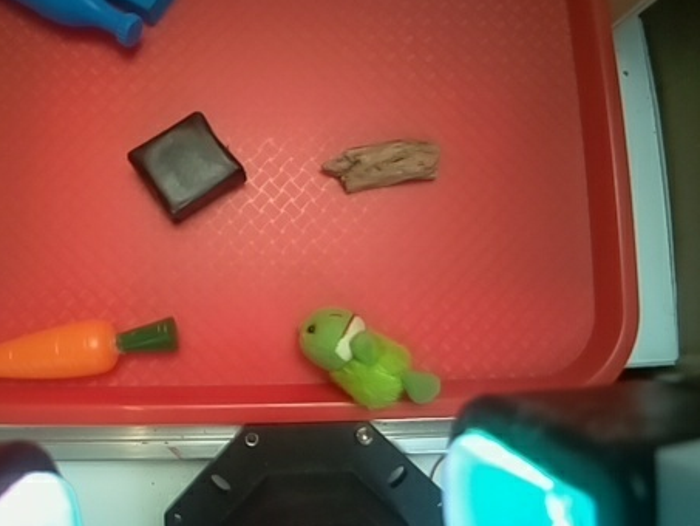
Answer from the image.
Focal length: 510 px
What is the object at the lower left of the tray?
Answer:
An orange toy carrot
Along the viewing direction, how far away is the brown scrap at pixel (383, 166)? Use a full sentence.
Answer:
The estimated depth of the brown scrap at pixel (383, 166) from the camera is 293 mm.
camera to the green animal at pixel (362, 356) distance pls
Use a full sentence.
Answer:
The range from the camera to the green animal at pixel (362, 356) is 252 mm.
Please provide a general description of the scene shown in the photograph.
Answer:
A red tray with a textured surface holds several small objects, including a dark square block, a brown piece resembling wood, a toy carrot and a green toy animal. Part of a blue object is visible at the upper left edge. Dark gripper parts, some lit in a bright cyan colour, appear along the bottom of the picture.
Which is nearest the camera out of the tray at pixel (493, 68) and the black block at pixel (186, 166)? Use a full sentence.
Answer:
Of the tray at pixel (493, 68) and the black block at pixel (186, 166), the camera is closer to the black block.
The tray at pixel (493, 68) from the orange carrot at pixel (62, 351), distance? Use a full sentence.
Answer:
The distance separating the tray at pixel (493, 68) and the orange carrot at pixel (62, 351) is roughly 299 mm.
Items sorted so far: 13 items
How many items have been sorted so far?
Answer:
A total of 13 items have been sorted so far.
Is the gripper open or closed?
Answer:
The gripper is open.
